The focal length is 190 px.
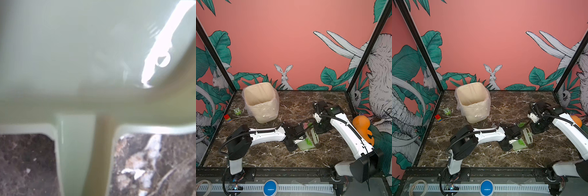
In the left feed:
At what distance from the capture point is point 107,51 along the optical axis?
8.4 cm

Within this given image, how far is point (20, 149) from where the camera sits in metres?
0.10

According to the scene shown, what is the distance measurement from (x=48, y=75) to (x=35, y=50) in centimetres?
1.1

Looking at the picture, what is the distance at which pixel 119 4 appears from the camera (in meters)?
0.08

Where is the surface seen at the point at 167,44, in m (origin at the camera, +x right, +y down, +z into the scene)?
(0.030, -0.022, 0.087)

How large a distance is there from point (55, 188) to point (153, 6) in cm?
10.3

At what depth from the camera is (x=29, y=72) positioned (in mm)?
81

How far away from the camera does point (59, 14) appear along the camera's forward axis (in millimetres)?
78

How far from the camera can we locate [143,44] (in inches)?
3.35

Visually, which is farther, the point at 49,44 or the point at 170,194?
the point at 170,194

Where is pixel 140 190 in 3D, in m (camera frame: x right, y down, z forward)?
(0.025, 0.052, 0.120)

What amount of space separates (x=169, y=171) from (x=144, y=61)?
6.6cm

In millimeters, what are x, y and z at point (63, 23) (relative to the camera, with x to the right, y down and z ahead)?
(-15, -29, 79)

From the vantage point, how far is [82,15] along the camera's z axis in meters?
0.08

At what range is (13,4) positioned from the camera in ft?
0.24

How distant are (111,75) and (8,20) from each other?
48 mm

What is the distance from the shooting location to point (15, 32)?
0.252ft

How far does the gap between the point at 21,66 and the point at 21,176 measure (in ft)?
0.20

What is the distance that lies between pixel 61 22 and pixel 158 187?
103 mm

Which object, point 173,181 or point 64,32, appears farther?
point 173,181
